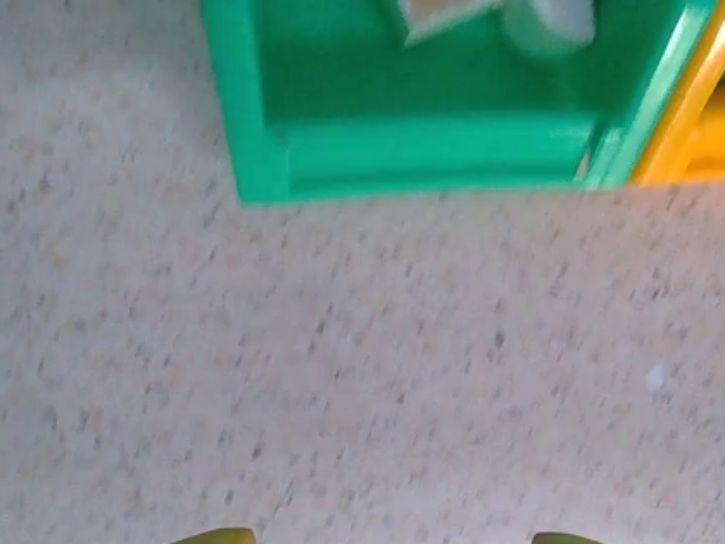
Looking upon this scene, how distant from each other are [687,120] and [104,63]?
18.0cm

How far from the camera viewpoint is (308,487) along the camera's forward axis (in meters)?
0.236

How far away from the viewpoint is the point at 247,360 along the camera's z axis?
232 millimetres

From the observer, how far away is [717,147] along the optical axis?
204 mm

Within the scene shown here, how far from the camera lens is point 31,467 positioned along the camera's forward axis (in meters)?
0.226

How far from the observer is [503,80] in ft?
0.768

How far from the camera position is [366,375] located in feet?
0.776

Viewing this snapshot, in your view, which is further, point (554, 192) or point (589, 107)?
point (554, 192)

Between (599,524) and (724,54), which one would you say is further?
(599,524)

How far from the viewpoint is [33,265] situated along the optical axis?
8.82 inches

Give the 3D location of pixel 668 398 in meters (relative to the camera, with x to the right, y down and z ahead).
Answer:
(0.117, 0.048, 0.248)

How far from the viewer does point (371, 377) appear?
0.777 feet

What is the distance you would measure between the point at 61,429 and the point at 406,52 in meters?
0.172

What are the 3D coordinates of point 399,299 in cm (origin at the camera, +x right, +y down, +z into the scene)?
(1.3, 1.0, 23.7)

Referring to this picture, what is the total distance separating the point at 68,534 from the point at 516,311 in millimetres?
176

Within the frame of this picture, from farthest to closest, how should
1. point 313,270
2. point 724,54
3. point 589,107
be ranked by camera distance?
point 313,270 → point 589,107 → point 724,54

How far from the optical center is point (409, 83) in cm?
23.0

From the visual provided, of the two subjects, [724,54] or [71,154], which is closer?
[724,54]

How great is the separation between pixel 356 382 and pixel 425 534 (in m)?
0.063

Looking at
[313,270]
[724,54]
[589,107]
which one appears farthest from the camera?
[313,270]

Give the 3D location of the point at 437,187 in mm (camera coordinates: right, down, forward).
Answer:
(23, -25, 207)

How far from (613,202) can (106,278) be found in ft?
0.589

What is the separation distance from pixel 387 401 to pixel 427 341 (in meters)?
0.026
